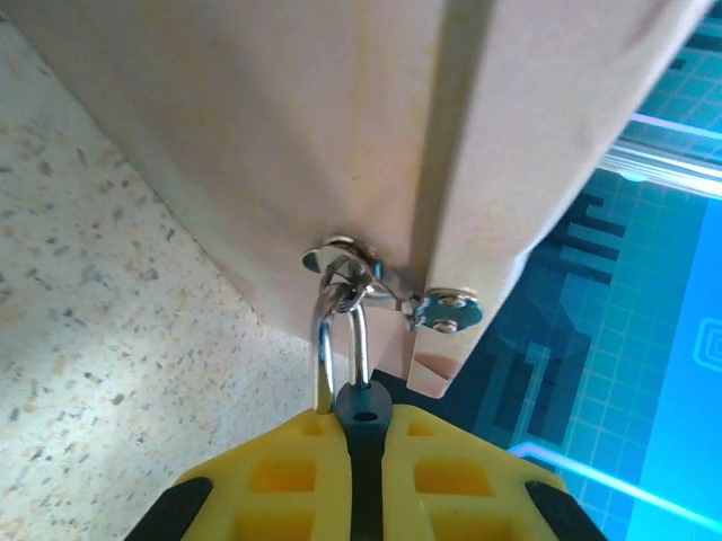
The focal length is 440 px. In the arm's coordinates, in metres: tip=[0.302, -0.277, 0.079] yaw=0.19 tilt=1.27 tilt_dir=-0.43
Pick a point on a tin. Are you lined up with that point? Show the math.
Tin: at (283, 135)
Where the gripper would land if lowered vertically: (103, 322)
Offset right in the picture ~ 0.027 m
Offset up in the picture ~ 0.051 m
Picture right, in the arm's axes = (cos(yaw), sin(yaw)) = (cos(0.19), sin(0.19)) = (0.982, 0.189)
Picture up, in the arm's axes = (-sin(yaw), cos(yaw)) = (-0.189, 0.982)
Move = offset right * picture right + offset up * picture up = 0.027 * (0.982, 0.189) + 0.051 * (-0.189, 0.982) = (0.017, 0.055) m
Target = tip + move = (0.302, -0.277) + (0.017, 0.055) = (0.319, -0.222) m
Distance to move = sqrt(0.017**2 + 0.055**2) = 0.058 m
Lined up (within 0.02 m)? 0.058 >= 0.02, so no
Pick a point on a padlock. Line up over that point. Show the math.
Padlock: at (361, 407)
Where the gripper would land if lowered vertically: (103, 322)
Offset right in the picture ~ 0.001 m
Offset up in the picture ~ 0.013 m (measured parallel to the ground, though from here the point appears below the landing spot)
Picture right, in the arm's axes = (cos(yaw), sin(yaw)) = (cos(0.19), sin(0.19)) = (0.982, 0.189)
Picture up, in the arm's axes = (-sin(yaw), cos(yaw)) = (-0.189, 0.982)
Move = offset right * picture right + offset up * picture up = 0.001 * (0.982, 0.189) + 0.013 * (-0.189, 0.982) = (-0.001, 0.013) m
Target = tip + move = (0.302, -0.277) + (-0.001, 0.013) = (0.301, -0.264) m
Distance to move = sqrt((-0.001)**2 + 0.013**2) = 0.013 m
Lined up before moving (within 0.02 m)? 0.013 < 0.02, so yes
